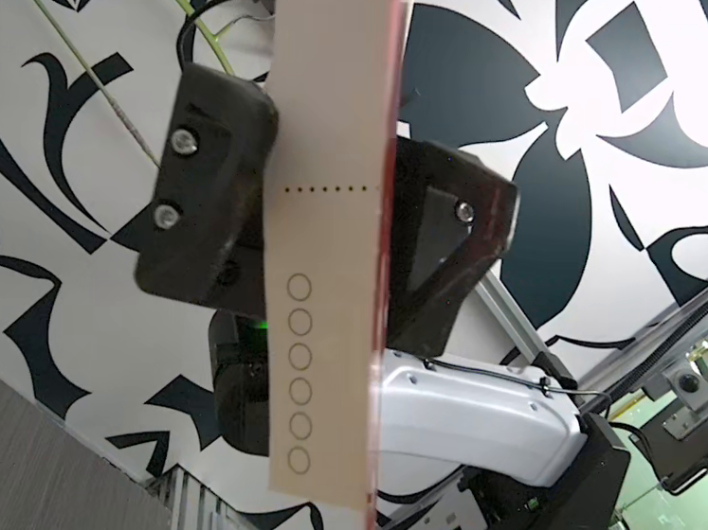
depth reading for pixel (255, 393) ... 29.8cm.
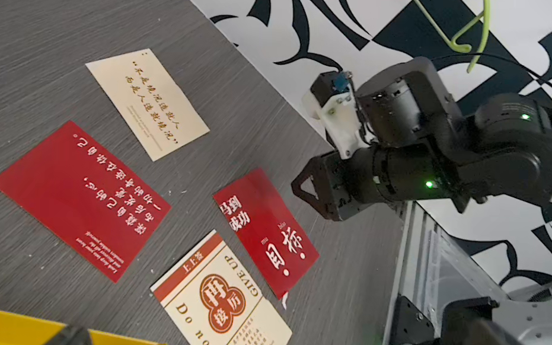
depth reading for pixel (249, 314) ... 46.0cm.
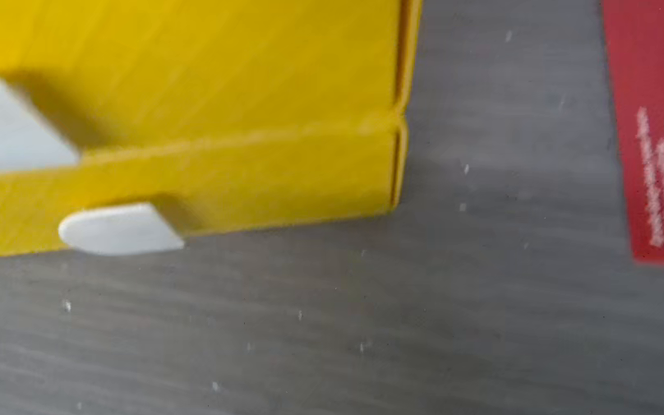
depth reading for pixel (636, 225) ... 20.1cm.
